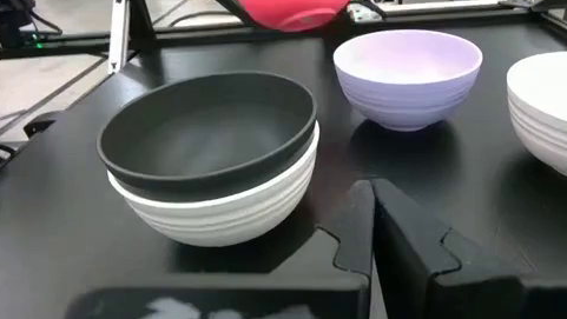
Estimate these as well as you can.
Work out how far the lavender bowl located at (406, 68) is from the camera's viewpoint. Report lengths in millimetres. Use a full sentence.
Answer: Looking through the camera, the lavender bowl located at (406, 68) is about 452 mm away.
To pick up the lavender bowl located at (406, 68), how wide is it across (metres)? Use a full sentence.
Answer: The lavender bowl located at (406, 68) has a width of 0.122 m.
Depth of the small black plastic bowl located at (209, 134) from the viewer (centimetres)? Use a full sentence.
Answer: Relative to the camera, the small black plastic bowl located at (209, 134) sits at a depth of 32.7 cm.
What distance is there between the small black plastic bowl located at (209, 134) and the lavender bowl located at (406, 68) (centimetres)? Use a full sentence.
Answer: Taking depth into account, the small black plastic bowl located at (209, 134) and the lavender bowl located at (406, 68) are 24.1 cm apart.
